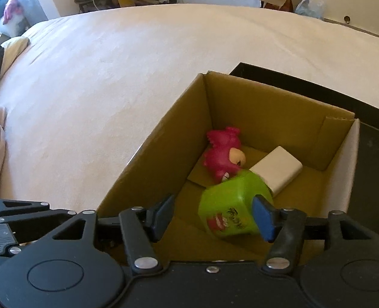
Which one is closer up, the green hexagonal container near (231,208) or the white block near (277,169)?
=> the green hexagonal container
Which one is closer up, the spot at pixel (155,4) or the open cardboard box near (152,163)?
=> the open cardboard box near (152,163)
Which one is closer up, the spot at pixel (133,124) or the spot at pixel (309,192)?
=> the spot at pixel (309,192)
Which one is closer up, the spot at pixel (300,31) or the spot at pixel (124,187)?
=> the spot at pixel (124,187)
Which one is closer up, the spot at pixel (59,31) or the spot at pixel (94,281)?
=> the spot at pixel (94,281)
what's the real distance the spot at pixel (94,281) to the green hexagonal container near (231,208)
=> 0.116 m
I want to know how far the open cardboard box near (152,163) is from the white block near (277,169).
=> 0.116 m
